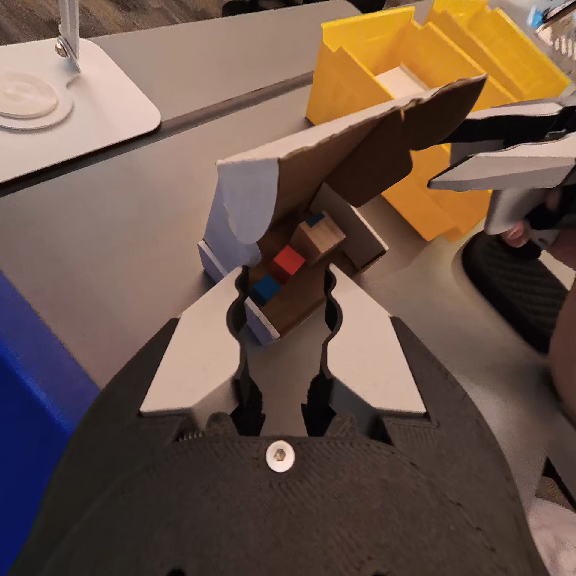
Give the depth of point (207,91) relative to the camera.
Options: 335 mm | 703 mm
335 mm
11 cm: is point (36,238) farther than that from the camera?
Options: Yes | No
Yes
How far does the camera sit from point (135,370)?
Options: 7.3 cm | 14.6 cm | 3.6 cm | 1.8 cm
7.3 cm
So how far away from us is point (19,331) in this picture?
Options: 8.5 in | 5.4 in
5.4 in
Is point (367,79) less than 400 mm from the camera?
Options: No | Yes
Yes
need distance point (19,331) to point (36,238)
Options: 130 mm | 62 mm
130 mm
